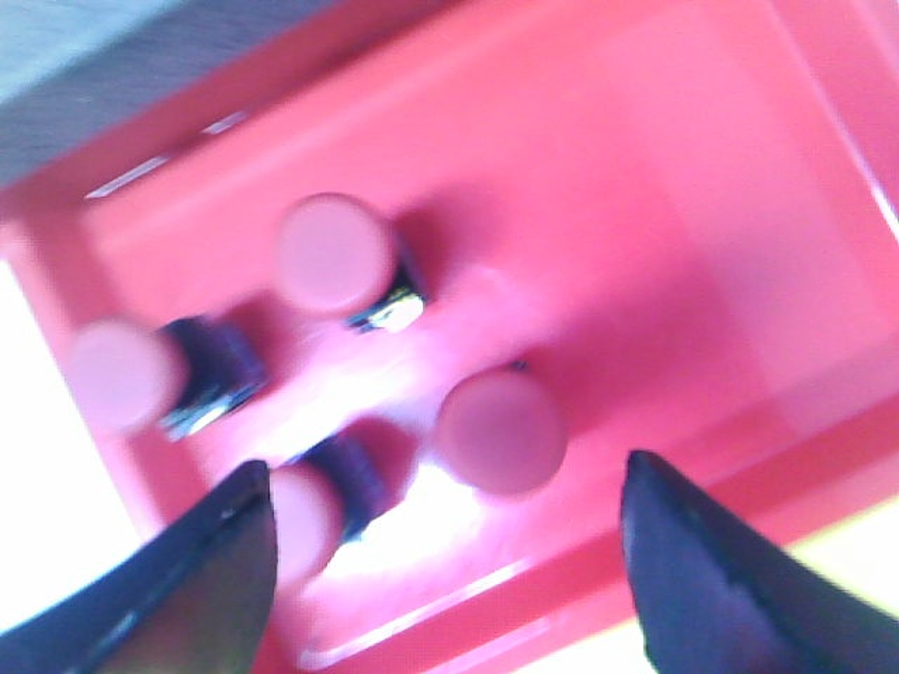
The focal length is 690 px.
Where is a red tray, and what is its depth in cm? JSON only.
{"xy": [638, 195], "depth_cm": 27.1}
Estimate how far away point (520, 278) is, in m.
0.274
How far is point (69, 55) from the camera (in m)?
0.193
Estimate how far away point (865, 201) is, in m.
0.263
